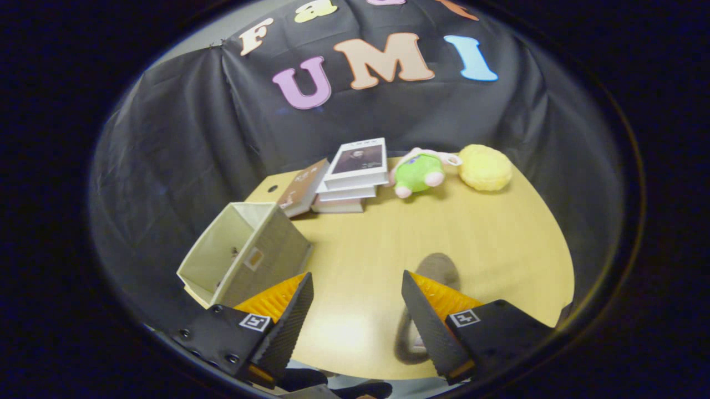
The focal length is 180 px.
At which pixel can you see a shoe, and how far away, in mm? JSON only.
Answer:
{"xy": [439, 271], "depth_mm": 245}

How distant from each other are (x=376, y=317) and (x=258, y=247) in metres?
0.26

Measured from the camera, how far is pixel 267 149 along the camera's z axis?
3.220 feet

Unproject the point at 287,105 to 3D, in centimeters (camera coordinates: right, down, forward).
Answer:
(-37.6, -60.6, 75.9)

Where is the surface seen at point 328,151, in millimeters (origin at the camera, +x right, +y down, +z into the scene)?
(-164, -337, 913)

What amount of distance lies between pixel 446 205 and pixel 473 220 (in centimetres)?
8.8

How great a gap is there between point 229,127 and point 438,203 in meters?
1.18

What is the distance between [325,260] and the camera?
1.319 ft

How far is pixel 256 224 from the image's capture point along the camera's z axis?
0.43 metres

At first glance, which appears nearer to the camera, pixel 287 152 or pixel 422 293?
pixel 422 293

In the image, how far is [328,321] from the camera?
282 mm

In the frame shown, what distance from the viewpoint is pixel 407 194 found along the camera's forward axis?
0.47 m

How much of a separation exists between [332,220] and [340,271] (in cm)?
17.8

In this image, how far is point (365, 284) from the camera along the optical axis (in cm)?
33.0

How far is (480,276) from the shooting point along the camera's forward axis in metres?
0.27

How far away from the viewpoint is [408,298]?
0.390 feet

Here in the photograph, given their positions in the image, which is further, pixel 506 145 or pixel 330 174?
pixel 506 145

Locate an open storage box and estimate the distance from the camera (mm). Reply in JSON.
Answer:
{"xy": [244, 255], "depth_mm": 250}

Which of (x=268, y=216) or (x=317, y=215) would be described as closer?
(x=268, y=216)
